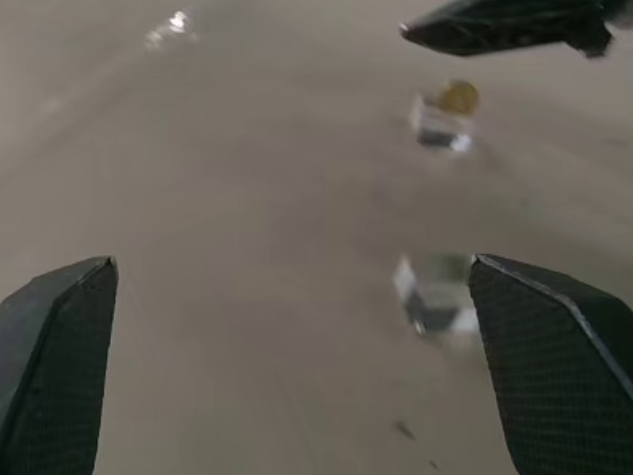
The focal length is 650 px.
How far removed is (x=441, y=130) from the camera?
391 mm

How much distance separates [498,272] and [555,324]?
19mm

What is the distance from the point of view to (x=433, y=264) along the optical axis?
0.303 meters

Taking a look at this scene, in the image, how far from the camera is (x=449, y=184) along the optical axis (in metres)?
0.365

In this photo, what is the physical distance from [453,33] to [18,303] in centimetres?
24.3

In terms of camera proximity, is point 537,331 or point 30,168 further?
point 30,168

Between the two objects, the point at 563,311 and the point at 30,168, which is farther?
the point at 30,168

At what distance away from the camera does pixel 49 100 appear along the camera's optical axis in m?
0.345

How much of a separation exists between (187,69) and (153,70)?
22mm

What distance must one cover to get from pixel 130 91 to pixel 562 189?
0.836 ft

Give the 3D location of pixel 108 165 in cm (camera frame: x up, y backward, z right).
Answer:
(3.7, -31.5, -10.5)

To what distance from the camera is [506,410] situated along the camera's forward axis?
0.096 m

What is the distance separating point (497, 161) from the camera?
39.1cm

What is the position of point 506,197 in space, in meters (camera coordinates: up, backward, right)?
(0.022, -0.367, 0.103)

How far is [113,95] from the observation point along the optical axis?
0.362 metres

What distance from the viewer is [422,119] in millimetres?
396

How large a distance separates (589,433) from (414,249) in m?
0.247

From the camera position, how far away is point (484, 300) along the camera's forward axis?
0.347 feet

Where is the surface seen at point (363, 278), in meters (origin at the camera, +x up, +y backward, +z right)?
(-0.019, -0.296, 0.020)
